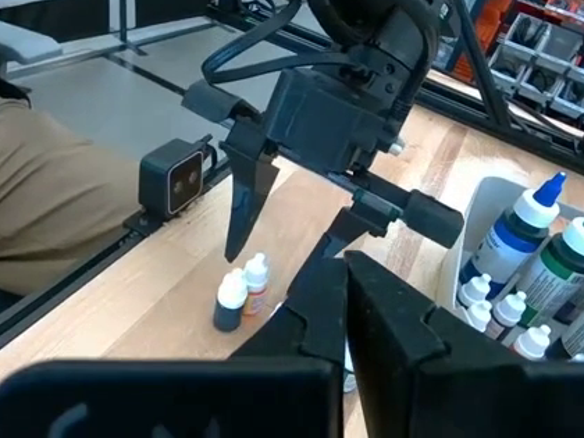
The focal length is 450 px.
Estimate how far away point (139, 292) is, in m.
0.297
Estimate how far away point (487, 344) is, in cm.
6.2
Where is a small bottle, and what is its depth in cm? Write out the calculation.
Pixel: (515, 238)
Endpoints: (499, 217), (537, 249)
Apparent size = sqrt((537 - 499)^2 + (249 - 217)^2) = 50 px
Physical size ≈ 3.5 cm
Distance from the camera = focal length * physical size / apparent size = 450 * 3.5 / 50 = 31.5 cm
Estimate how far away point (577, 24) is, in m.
1.874
